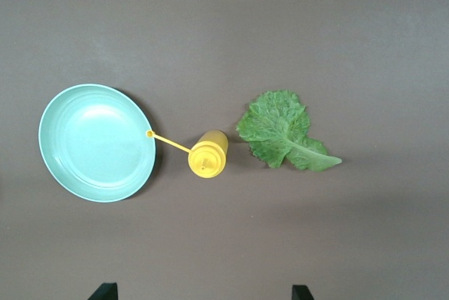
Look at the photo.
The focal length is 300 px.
alignment move for the mint-green plate at <98, 152>? I need it in centimetres. Format: JSON Positive means right and up.
=> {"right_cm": -21.1, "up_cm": 7.3}
is the green lettuce leaf at <275, 124> more right than the gripper fingers
Format: JSON
=> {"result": true}
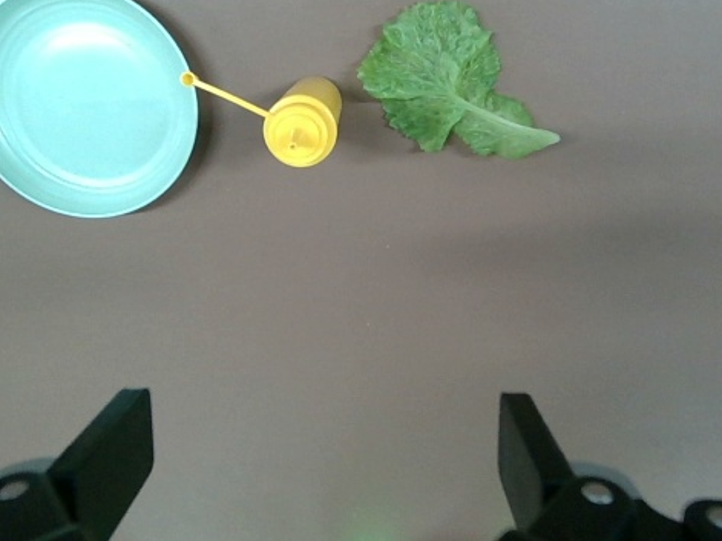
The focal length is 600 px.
alignment move for the mint-green plate at <78, 111>? I need it in centimetres. Format: JSON Use signs: + is right and up.
=> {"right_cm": -24.0, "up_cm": 8.8}
is the green lettuce leaf at <433, 66> more right than the gripper fingers
Format: JSON
=> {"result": true}
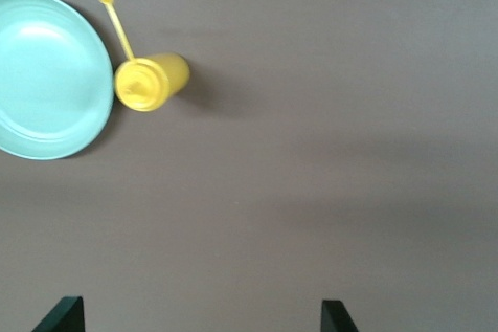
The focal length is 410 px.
alignment move for the mint-green plate at <28, 65>? I need it in centimetres. Format: JSON Use signs: + is right and up.
=> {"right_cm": -23.7, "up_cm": 13.8}
